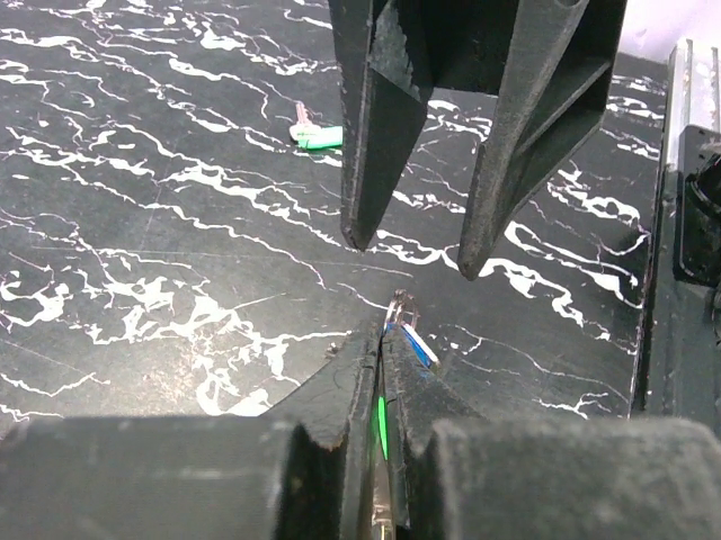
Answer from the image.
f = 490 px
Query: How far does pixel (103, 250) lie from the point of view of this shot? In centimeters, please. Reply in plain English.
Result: 30.4 cm, roughly.
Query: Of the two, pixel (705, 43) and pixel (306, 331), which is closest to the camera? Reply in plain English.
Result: pixel (306, 331)
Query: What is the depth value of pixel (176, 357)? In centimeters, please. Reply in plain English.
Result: The depth is 26.4 cm.
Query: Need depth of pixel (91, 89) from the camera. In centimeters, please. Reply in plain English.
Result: The camera is 40.5 cm from pixel (91, 89).
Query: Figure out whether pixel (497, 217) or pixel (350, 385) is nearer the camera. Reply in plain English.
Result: Pretty sure it's pixel (350, 385).
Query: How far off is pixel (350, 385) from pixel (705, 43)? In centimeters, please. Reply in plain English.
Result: Somewhere around 67.2 cm.
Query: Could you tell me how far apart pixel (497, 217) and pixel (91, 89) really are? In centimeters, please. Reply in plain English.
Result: They're about 39.1 cm apart.
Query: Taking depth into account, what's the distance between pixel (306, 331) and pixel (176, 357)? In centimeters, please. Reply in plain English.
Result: Best guess: 7.0 cm.
